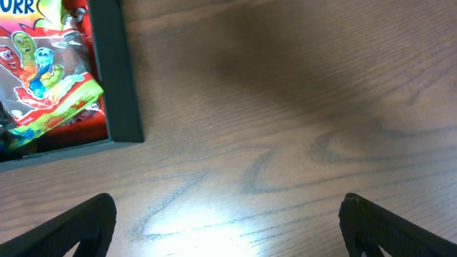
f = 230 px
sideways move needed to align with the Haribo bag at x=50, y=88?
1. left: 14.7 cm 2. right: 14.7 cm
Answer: 1. left: 14.7 cm
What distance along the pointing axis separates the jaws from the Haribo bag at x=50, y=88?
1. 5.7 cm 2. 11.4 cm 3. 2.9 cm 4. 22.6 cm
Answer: 2. 11.4 cm
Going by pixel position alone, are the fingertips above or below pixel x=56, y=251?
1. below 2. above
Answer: 2. above
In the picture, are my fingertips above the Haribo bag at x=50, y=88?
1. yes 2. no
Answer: 2. no
